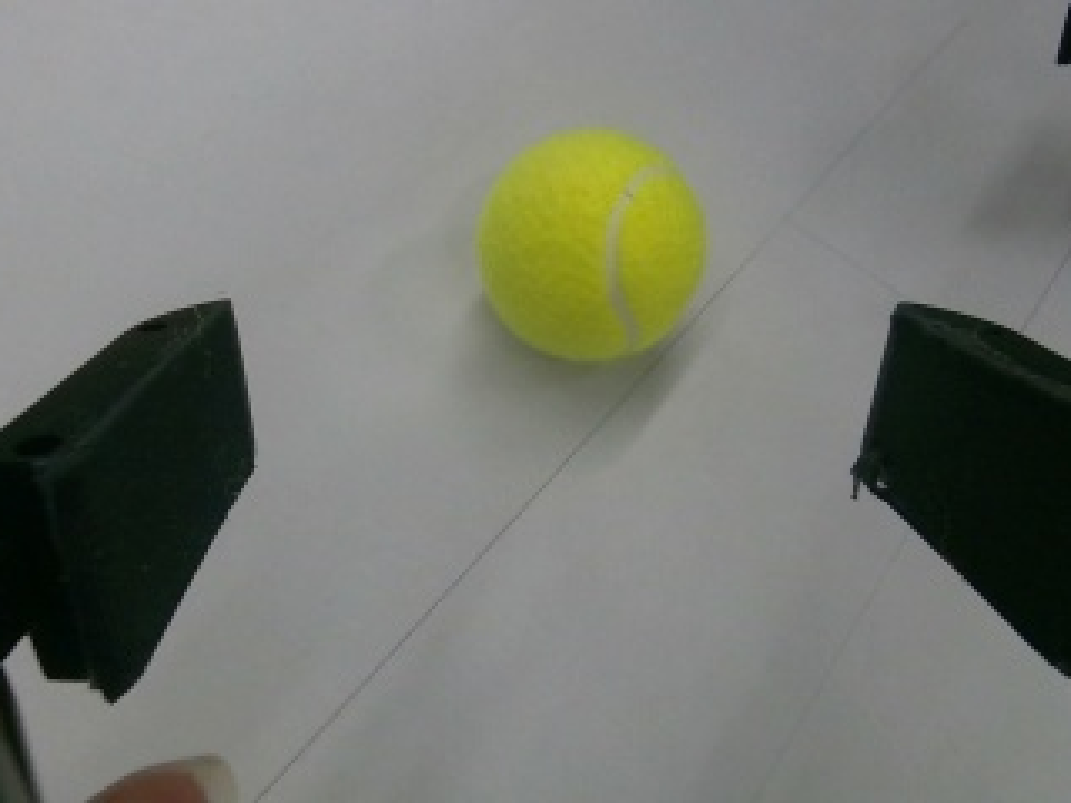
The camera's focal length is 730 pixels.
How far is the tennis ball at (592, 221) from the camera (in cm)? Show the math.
Actual size ≈ 6.1 cm
Edge pixels: (592, 132), (592, 359)
Apparent size = 359 - 132 = 227 px
Distance = focal length × actual size / apparent size = 730 × 6.1 / 227 = 19.6 cm
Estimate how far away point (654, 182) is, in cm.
19.0
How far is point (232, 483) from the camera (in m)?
0.092
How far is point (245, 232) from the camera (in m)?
0.243
